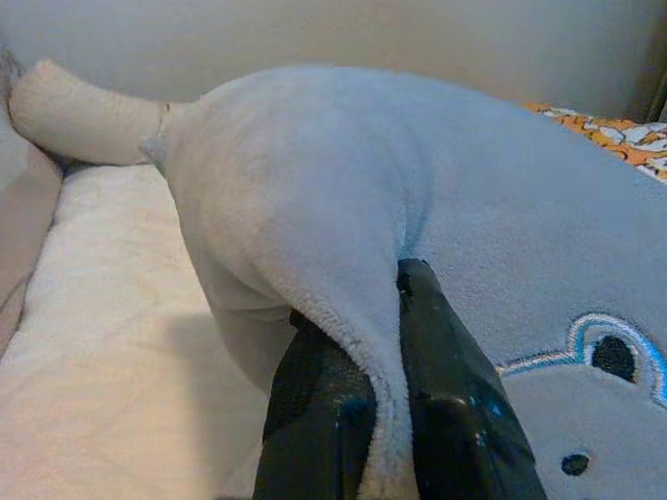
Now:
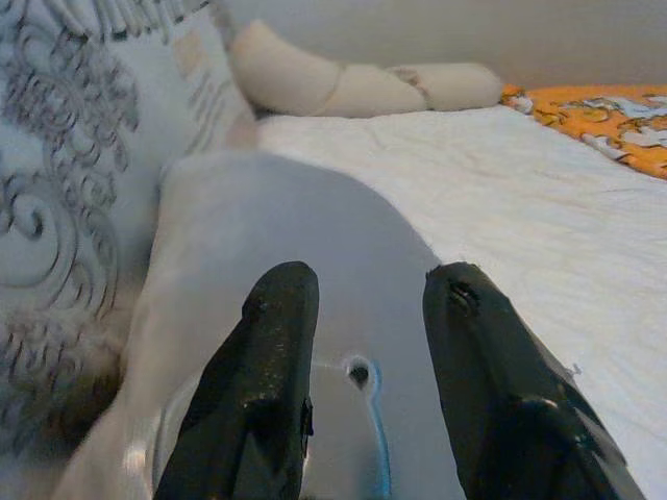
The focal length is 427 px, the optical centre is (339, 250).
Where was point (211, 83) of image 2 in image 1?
out of view
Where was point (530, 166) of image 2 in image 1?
hidden
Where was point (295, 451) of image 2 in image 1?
on the gripper
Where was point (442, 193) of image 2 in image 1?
hidden
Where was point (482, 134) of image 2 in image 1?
hidden
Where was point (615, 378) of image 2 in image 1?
hidden
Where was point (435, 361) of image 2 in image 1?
on the gripper
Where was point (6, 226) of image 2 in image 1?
out of view
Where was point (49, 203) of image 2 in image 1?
out of view
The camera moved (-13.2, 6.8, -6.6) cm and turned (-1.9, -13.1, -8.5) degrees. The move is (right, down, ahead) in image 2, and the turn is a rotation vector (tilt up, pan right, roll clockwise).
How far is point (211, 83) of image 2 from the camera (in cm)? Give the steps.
Match in image 1: out of view, so can't triangulate
Depth by eye ~ 65.6 cm
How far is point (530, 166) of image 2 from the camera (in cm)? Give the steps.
Match in image 1: hidden, so can't triangulate
Depth by eye ~ 82.4 cm
